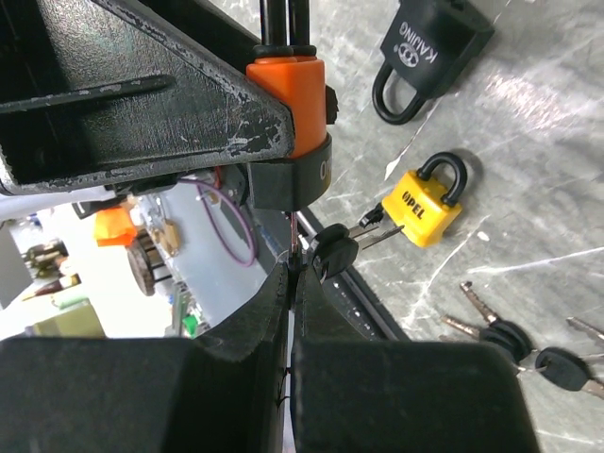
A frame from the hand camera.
Operator: If the yellow padlock @ <420, 205> is struck on the side facing toward the key @ <564, 370>, which way does it get knocked from the camera's view, left or right?
Robot: left
Operator: With zero at the image's left edge, would a horizontal ruler reading at the key @ <564, 370> exceed one at the black padlock @ <435, 35>?
Robot: yes
Operator: If the image is covered over from the bottom upward, is the yellow padlock @ <420, 205> hidden before the key @ <564, 370>?
Robot: no
